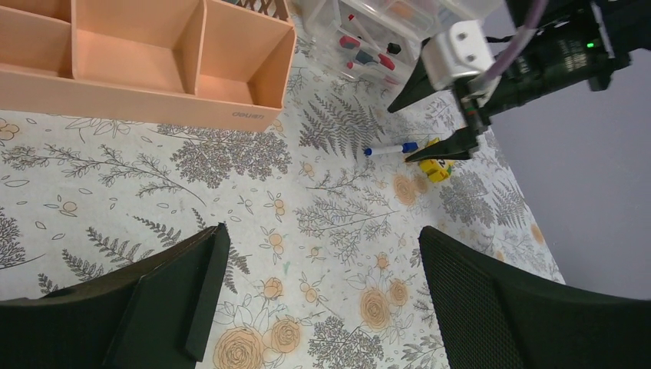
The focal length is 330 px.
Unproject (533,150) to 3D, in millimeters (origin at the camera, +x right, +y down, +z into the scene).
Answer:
(451, -83, 717)

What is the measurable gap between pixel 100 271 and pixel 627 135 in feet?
2.68

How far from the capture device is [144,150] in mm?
269

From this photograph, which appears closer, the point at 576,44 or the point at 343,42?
the point at 576,44

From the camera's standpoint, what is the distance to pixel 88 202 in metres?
0.23

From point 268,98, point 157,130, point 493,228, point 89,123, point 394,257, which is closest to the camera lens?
point 89,123

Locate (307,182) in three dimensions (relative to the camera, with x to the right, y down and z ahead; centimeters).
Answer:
(-2.1, -0.6, 35.5)

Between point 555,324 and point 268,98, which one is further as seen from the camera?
point 268,98

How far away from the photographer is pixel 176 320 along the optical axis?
0.322ft

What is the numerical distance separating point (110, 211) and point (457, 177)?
1.596 ft

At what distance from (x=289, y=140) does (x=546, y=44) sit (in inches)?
10.42

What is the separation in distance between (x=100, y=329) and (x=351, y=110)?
418mm

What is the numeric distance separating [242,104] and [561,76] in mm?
295

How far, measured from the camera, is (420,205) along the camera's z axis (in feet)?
1.49

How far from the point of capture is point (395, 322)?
1.140ft

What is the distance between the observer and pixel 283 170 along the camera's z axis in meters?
0.34

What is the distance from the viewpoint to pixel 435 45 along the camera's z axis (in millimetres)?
265

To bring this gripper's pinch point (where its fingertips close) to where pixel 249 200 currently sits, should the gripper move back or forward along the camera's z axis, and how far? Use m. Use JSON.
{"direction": "forward", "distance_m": 0.157}

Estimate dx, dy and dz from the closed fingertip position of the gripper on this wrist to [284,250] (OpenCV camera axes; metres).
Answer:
(-0.037, 0.039, 0.156)

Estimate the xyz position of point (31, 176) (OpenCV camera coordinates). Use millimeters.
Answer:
(-198, -8, 218)

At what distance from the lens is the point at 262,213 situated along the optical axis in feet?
1.01

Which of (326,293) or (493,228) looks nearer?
(326,293)

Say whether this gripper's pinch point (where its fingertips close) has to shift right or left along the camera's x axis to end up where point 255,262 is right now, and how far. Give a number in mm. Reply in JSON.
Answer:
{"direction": "left", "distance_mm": 60}

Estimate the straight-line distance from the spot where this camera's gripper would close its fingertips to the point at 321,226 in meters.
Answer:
0.19

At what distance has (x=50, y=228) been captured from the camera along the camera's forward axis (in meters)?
0.21

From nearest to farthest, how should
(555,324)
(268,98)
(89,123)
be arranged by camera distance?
(555,324) → (89,123) → (268,98)

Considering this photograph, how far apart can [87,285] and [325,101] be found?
0.38m
